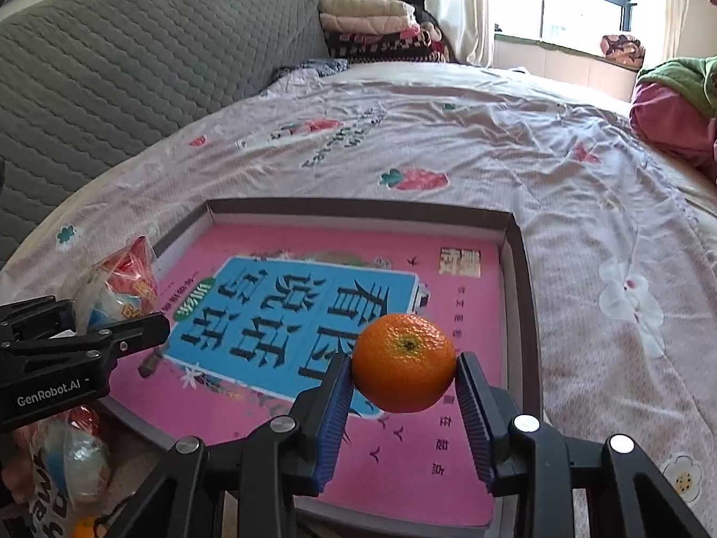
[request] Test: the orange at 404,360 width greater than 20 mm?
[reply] Yes.
